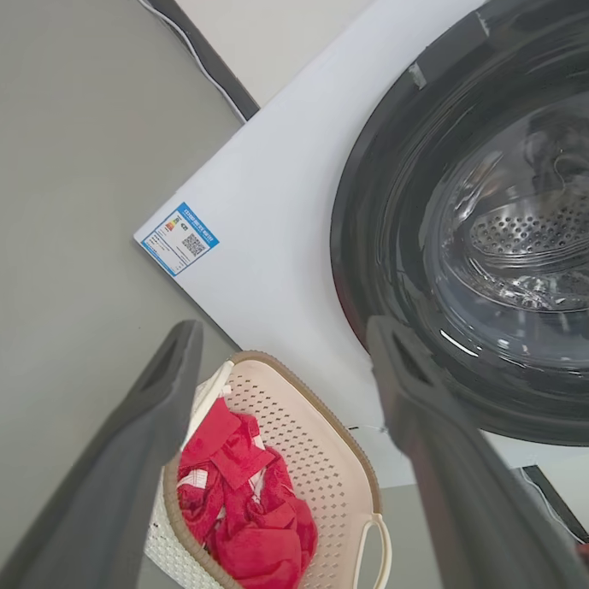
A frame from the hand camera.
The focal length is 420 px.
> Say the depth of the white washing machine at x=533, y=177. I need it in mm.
From where the picture was taken, the white washing machine at x=533, y=177 is about 424 mm away.
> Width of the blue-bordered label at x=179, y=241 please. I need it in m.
Width-wise, the blue-bordered label at x=179, y=241 comes in at 0.068 m.
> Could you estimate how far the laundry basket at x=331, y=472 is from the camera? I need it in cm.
The estimated depth of the laundry basket at x=331, y=472 from the camera is 55.9 cm.
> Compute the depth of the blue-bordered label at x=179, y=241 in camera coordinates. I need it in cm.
The blue-bordered label at x=179, y=241 appears at a camera distance of 57.5 cm.
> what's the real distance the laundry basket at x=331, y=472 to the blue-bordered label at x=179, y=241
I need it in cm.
In the real scene, the laundry basket at x=331, y=472 and the blue-bordered label at x=179, y=241 are separated by 37.6 cm, point to point.
